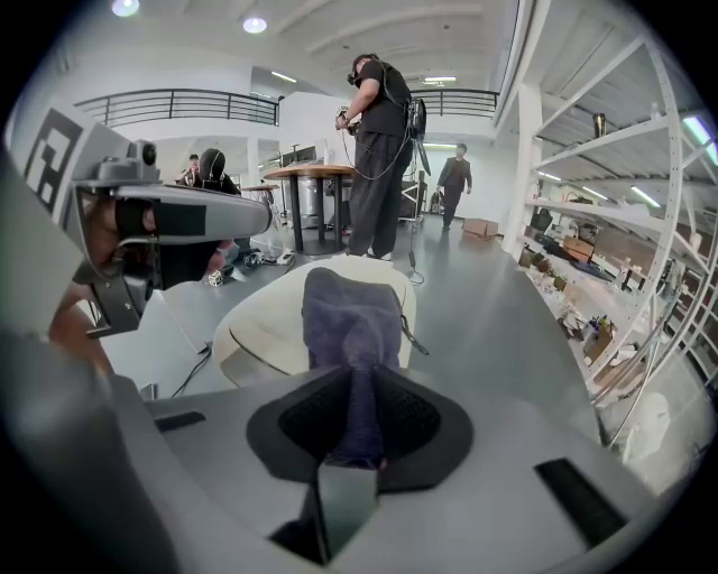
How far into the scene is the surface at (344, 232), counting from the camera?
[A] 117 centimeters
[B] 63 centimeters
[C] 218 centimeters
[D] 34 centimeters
C

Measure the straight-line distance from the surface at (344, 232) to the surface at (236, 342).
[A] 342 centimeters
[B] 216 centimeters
B

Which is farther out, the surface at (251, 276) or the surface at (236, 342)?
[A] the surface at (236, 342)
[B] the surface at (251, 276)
B

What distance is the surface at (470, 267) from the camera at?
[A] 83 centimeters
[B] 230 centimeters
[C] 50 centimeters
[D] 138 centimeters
D

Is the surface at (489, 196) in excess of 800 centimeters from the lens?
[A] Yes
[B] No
B

